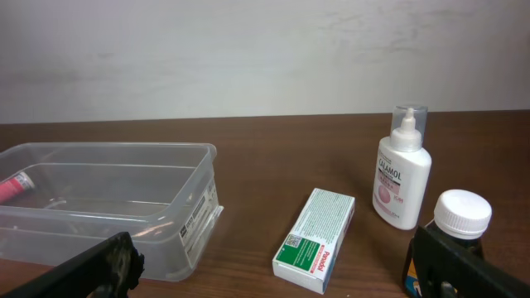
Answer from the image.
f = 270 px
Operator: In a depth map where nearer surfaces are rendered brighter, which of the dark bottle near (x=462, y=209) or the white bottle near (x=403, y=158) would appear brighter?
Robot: the dark bottle
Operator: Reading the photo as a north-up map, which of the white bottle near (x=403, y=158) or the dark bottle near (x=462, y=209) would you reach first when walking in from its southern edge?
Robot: the dark bottle
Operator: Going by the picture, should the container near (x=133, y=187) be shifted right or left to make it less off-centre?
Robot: right
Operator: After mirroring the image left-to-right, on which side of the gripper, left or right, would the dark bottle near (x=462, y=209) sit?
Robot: left
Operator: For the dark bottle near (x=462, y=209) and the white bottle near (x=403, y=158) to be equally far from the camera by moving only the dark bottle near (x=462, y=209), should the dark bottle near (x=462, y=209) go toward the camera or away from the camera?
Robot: away from the camera
